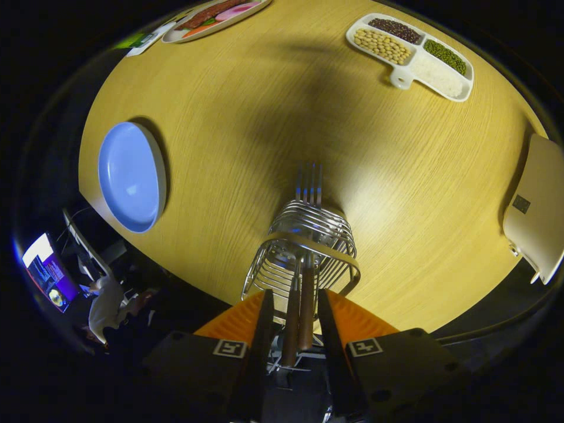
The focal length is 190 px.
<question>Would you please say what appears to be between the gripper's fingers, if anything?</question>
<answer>The brown handles of some cutlery</answer>
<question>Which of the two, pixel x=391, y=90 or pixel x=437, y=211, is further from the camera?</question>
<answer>pixel x=437, y=211</answer>
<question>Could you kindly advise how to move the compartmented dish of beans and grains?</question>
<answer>Please keep it level and move it slowly so that the contents don't spill or mix.</answer>
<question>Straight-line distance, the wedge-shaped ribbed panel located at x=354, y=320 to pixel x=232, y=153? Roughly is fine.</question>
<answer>217 millimeters</answer>
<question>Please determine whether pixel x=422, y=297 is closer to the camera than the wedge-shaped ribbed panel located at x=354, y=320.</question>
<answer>no</answer>
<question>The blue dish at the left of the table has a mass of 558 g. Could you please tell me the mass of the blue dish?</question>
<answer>558 g</answer>
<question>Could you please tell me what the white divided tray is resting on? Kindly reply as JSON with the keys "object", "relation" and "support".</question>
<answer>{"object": "white divided tray", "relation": "on", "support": "wooden table"}</answer>
